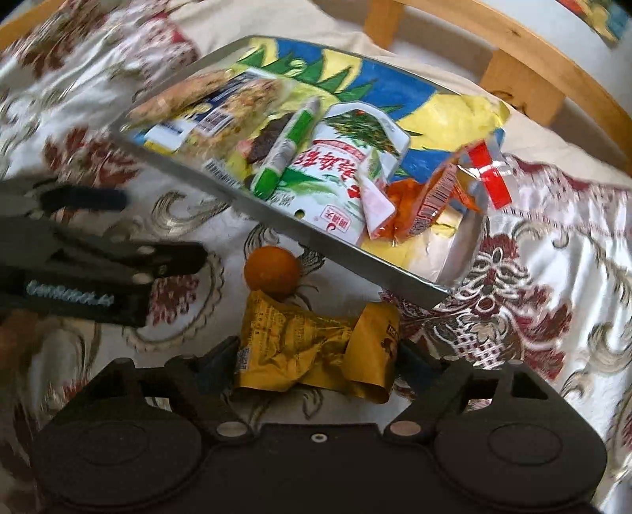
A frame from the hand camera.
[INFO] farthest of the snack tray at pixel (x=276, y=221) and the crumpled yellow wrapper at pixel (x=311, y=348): snack tray
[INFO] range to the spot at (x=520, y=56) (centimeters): 24.5
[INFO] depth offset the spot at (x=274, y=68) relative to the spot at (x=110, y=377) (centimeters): 24.8
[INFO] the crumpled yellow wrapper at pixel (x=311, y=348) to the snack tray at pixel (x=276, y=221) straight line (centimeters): 10.3
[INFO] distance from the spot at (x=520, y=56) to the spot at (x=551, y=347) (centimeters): 37.1
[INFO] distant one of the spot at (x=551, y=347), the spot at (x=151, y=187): spot at (x=151, y=187)
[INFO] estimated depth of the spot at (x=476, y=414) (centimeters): 5.6
